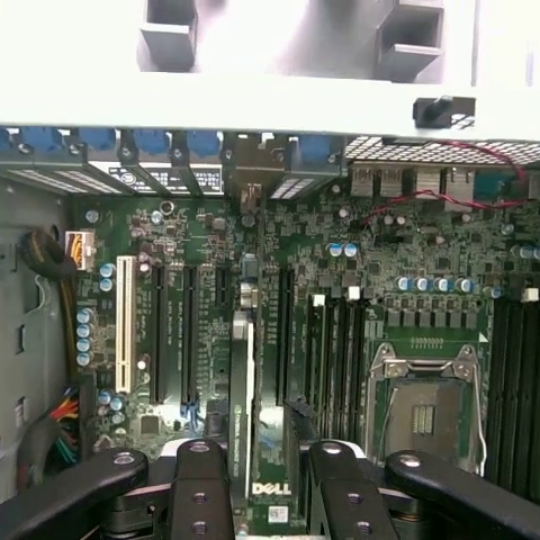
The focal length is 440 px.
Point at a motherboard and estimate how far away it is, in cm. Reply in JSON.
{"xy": [351, 306], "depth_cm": 28.0}
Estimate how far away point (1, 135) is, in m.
0.166
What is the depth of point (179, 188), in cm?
24.8
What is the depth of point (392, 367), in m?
0.286
